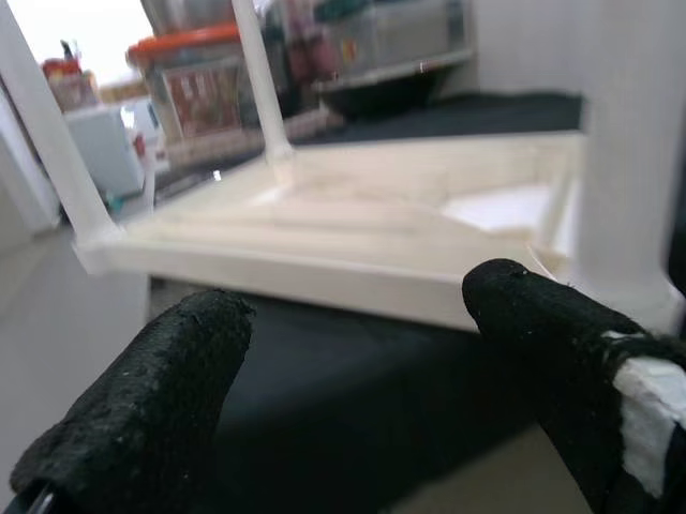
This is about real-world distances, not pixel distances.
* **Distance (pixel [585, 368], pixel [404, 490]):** 10.3 inches
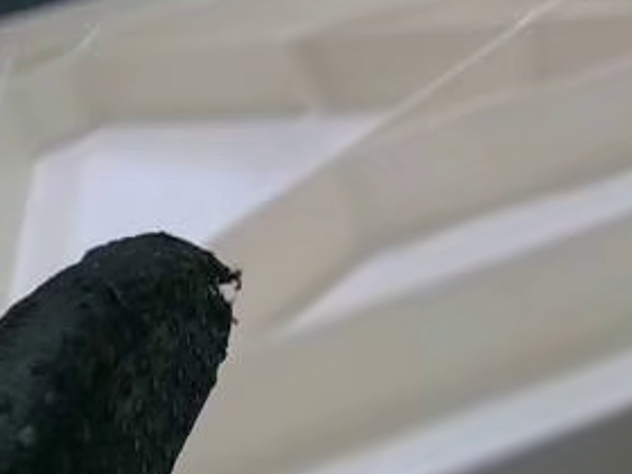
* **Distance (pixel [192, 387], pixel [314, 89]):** 10.4 inches
